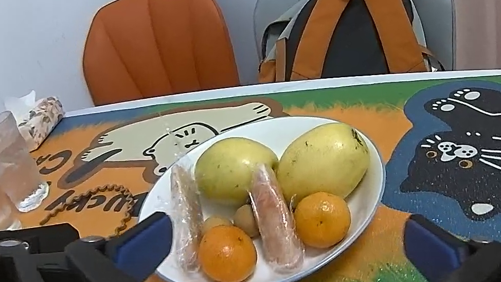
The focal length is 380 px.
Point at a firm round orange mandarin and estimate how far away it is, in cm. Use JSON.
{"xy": [322, 215], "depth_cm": 25.3}
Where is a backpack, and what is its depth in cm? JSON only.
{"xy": [345, 32], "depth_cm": 74.1}
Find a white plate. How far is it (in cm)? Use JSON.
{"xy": [276, 131], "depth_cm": 38.0}
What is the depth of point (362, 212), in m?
0.259
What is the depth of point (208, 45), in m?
1.092
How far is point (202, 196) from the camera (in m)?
0.352
